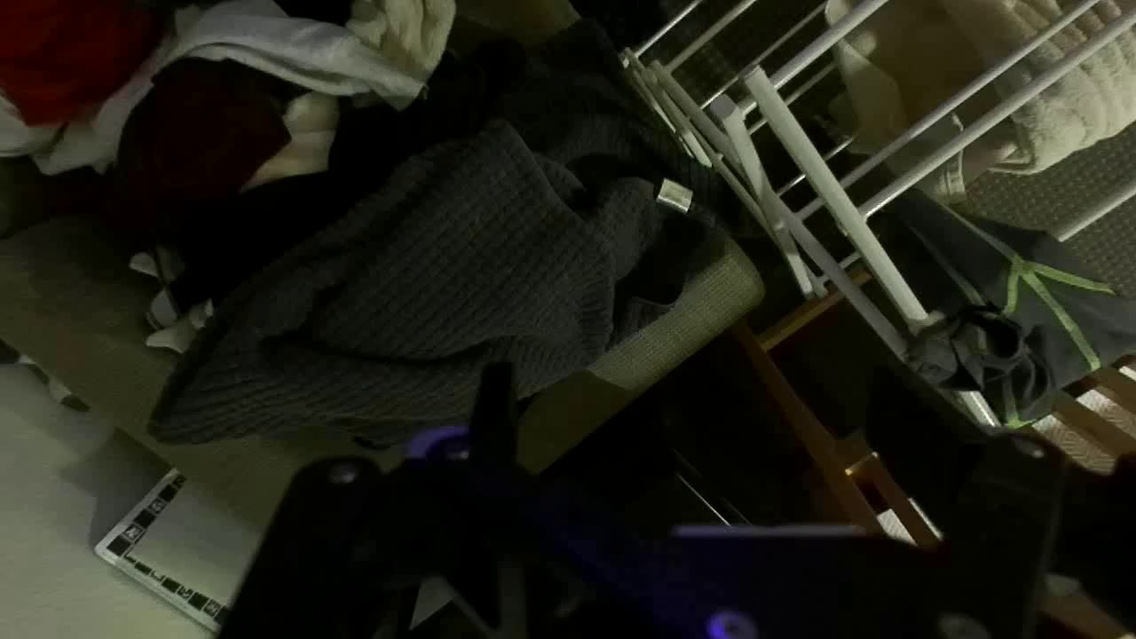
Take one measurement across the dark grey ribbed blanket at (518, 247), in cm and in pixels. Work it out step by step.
True size ≈ 60.9 cm
Endpoints: (286, 430), (665, 132)
Apparent size = √((665 − 286)² + (430 − 132)²) = 482 px
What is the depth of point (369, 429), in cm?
71.2
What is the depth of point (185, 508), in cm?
86.2
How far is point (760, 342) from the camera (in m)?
1.463
